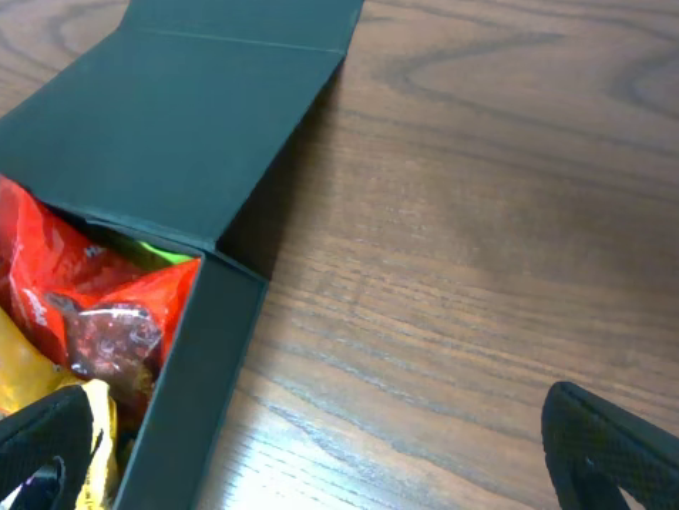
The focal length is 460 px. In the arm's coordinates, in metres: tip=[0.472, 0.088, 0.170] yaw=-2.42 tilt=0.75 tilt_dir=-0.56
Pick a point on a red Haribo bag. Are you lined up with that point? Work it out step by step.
Red Haribo bag: at (91, 309)
Going straight down, the gripper lands at: (391, 398)
Error right in the picture: about -0.140 m
Error up in the picture: about 0.042 m
Picture right, in the arm's axes = (cos(yaw), sin(yaw)) = (cos(-2.42), sin(-2.42)) = (-0.751, -0.661)
Picture up, in the arm's axes = (-sin(yaw), cos(yaw)) = (0.661, -0.751)
Move = error right * picture right + error up * picture up = -0.140 * (-0.751, -0.661) + 0.042 * (0.661, -0.751) = (0.133, 0.061) m
Target = tip + move = (0.472, 0.088) + (0.133, 0.061) = (0.605, 0.149) m
Length of the move = sqrt(0.133^2 + 0.061^2) = 0.146 m
Lined up (within 0.02 m)? 0.146 >= 0.02, so no
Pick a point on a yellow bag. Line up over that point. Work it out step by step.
Yellow bag: at (6, 373)
Going straight down, the gripper lands at: (391, 398)
Error right in the picture: about -0.198 m
Error up in the picture: about 0.011 m
Picture right, in the arm's axes = (cos(yaw), sin(yaw)) = (cos(-2.42), sin(-2.42)) = (-0.751, -0.661)
Picture up, in the arm's axes = (-sin(yaw), cos(yaw)) = (0.661, -0.751)
Move = error right * picture right + error up * picture up = -0.198 * (-0.751, -0.661) + 0.011 * (0.661, -0.751) = (0.156, 0.123) m
Target = tip + move = (0.472, 0.088) + (0.156, 0.123) = (0.628, 0.211) m
Length of the move = sqrt(0.156^2 + 0.123^2) = 0.199 m
Lined up already (within 0.02 m)? 0.199 >= 0.02, so no
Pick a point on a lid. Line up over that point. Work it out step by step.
Lid: at (141, 141)
Going straight down, the gripper lands at: (391, 398)
Error right in the picture: about -0.138 m
Error up in the picture: about 0.146 m
Picture right, in the arm's axes = (cos(yaw), sin(yaw)) = (cos(-2.42), sin(-2.42)) = (-0.751, -0.661)
Picture up, in the arm's axes = (-sin(yaw), cos(yaw)) = (0.661, -0.751)
Move = error right * picture right + error up * picture up = -0.138 * (-0.751, -0.661) + 0.146 * (0.661, -0.751) = (0.200, -0.018) m
Target = tip + move = (0.472, 0.088) + (0.200, -0.018) = (0.672, 0.070) m
Length of the move = sqrt(0.200^2 + (-0.018)^2) = 0.201 m
Lined up already (within 0.02 m)? 0.201 >= 0.02, so no
